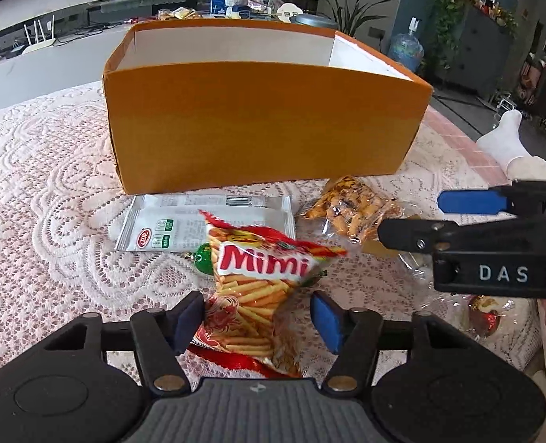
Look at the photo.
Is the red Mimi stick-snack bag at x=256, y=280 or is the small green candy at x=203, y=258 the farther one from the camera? My answer is the small green candy.
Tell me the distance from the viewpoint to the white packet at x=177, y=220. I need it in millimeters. 216 millimetres from the camera.
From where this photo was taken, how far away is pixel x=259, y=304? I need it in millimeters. Depth: 130 millimetres.
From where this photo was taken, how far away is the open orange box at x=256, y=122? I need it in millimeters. 220 millimetres or so.
